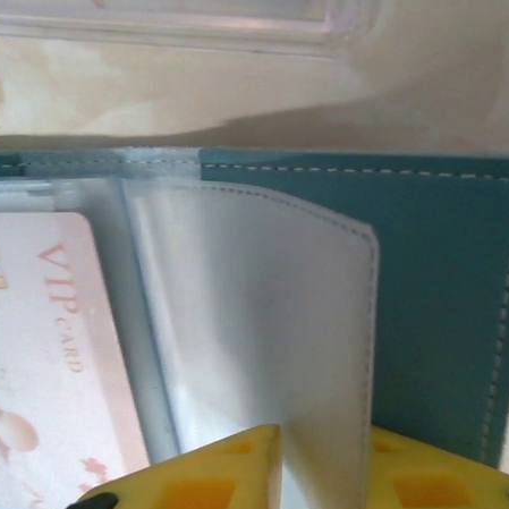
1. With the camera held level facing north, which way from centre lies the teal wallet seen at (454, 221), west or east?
east
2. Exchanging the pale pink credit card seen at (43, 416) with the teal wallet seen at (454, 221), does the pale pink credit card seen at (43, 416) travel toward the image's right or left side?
right
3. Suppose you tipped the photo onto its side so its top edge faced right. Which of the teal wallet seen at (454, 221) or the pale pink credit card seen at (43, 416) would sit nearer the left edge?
the pale pink credit card
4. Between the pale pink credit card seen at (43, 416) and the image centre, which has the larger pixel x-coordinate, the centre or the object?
the centre
